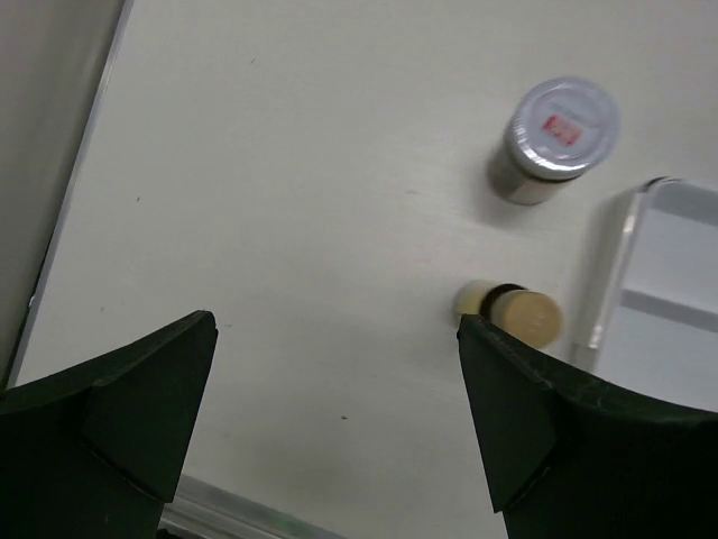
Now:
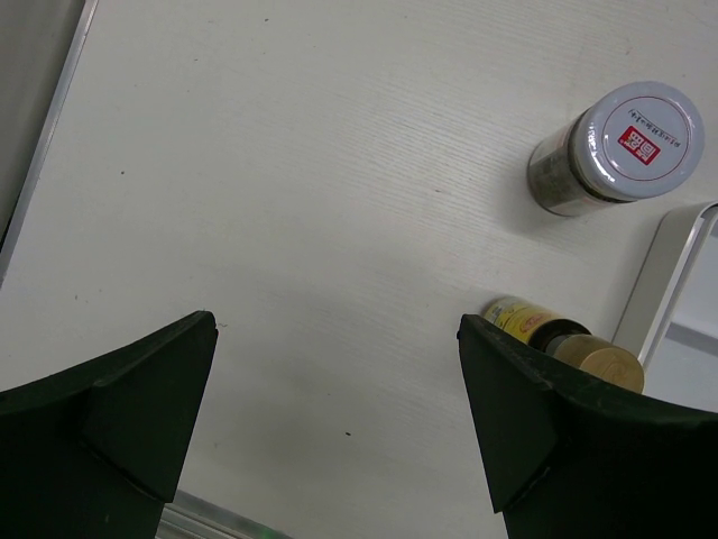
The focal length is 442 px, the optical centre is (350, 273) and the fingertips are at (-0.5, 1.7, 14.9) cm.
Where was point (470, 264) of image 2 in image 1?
[443, 255]
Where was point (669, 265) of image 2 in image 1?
[616, 237]
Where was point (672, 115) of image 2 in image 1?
[585, 101]
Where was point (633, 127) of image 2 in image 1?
[553, 116]
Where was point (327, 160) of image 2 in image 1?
[313, 174]
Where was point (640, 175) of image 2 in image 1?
[565, 155]
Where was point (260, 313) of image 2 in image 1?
[259, 315]
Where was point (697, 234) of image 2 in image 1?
[638, 208]
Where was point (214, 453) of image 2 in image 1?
[224, 443]
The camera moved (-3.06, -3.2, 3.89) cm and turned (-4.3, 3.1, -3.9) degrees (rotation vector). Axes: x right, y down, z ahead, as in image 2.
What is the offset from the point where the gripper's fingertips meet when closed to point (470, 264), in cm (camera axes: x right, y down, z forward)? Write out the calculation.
Match in image 1: (443, 255)
Lens distortion: small
Without the rotation = (443, 255) rotated by (4.3, -3.1, 3.9) degrees = (421, 228)
Parallax in x = 421 - 470 = -49 px
Pixels from centre = 421 - 350 = 71 px
Depth = (focal length * move right - pixels from centre * move ahead) / parallax = (442 * (-3.06) - 71 * 3.89) / (-49) = (-1352.52 - 276.19) / (-49) = -1628.71 / (-49) = 33.2 cm
Right of the camera = (x - centre x) * depth / focal length = (470 - 350) * 33.2 / 442 = 9.0 cm
Down from the camera = (y - centre y) * depth / focal length = (264 - 273) * 33.2 / 442 = -0.7 cm
Offset = (right, down, depth) - fingertips = (9.0, -0.7, 33.2) - (-0.5, 1.7, 14.9) = (9.5, -2.4, 18.3) cm
Between the fingers? no
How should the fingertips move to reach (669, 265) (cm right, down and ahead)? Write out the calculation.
Match in image 1: (616, 237)
Lens distortion: small
Without the rotation = (616, 237) rotated by (4.3, -3.1, 3.9) degrees = (589, 222)
Parallax in x = 589 - 669 = -80 px
Pixels from centre = 589 - 350 = 239 px
Depth = (focal length * move right - pixels from centre * move ahead) / parallax = (442 * (-3.06) - 239 * 3.89) / (-80) = (-1352.52 - 929.71) / (-80) = -2282.23 / (-80) = 28.5 cm
Right of the camera ~ 20.9 cm
Down from the camera ~ -0.5 cm
Offset = (right, down, depth) - fingertips = (20.9, -0.5, 28.5) - (-0.5, 1.7, 14.9) = (21.4, -2.2, 13.6) cm
Between the fingers? no
